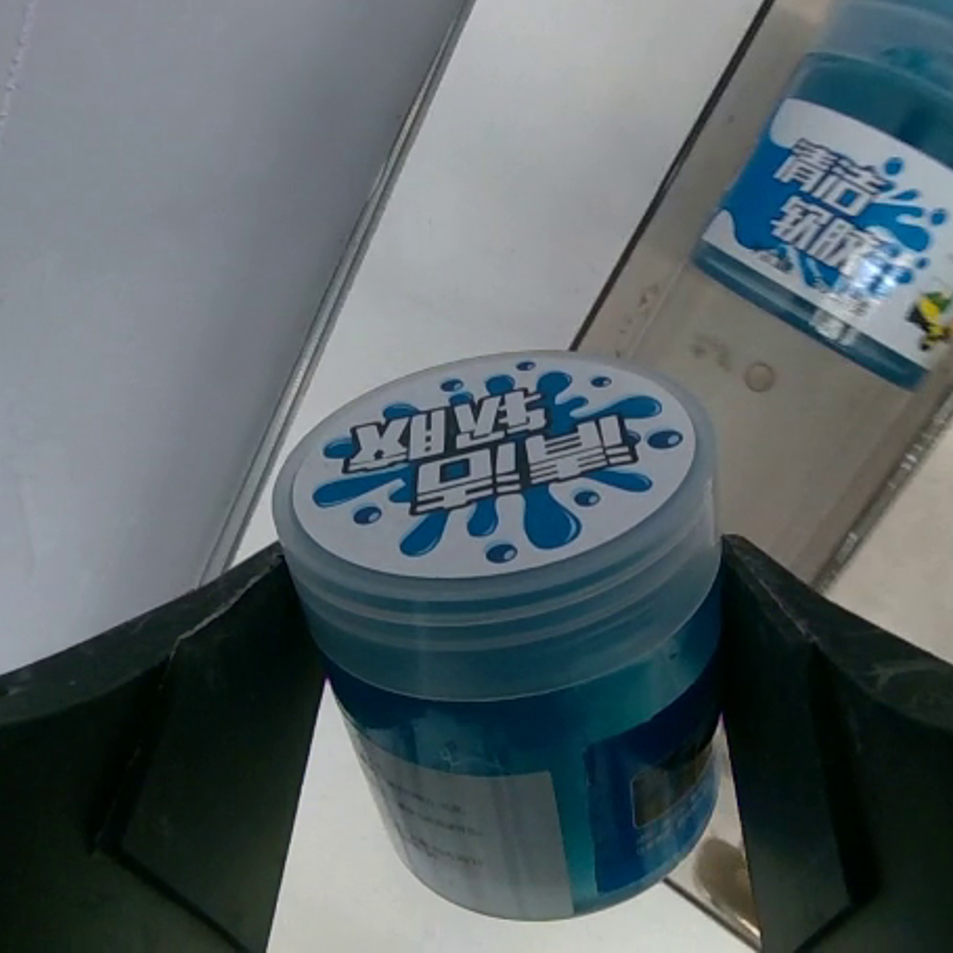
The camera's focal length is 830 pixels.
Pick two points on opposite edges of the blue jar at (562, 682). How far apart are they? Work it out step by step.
Real span ~ 8.2 cm
Edge pixels: (456, 364), (632, 893)
Apparent span = sqrt((632 - 456)**2 + (893 - 364)**2) = 558 px
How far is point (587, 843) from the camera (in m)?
0.106
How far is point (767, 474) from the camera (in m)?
0.246
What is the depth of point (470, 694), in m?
0.093
